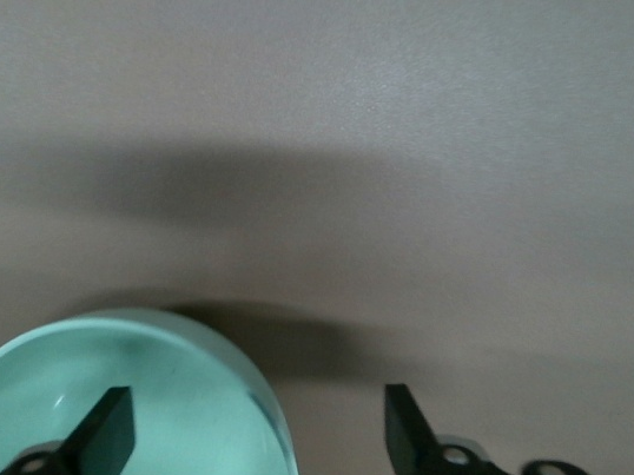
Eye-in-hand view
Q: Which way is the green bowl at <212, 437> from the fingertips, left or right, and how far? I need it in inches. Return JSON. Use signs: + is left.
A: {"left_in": 1.0}
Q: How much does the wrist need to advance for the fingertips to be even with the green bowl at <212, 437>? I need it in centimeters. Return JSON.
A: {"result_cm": 4.0}
